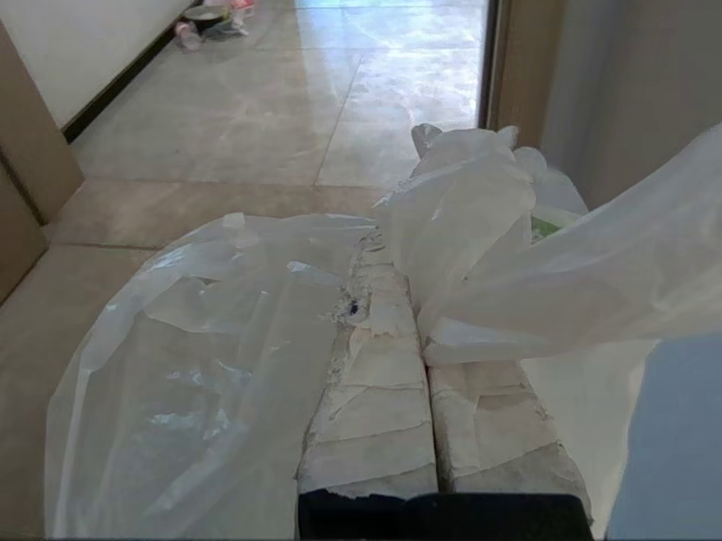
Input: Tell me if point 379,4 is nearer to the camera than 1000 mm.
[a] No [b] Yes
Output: [a]
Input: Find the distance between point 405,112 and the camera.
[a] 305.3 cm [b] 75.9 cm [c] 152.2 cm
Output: [c]
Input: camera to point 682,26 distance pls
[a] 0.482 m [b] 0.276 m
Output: [a]
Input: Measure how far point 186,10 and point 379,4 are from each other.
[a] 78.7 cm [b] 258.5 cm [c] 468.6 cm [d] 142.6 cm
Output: [a]
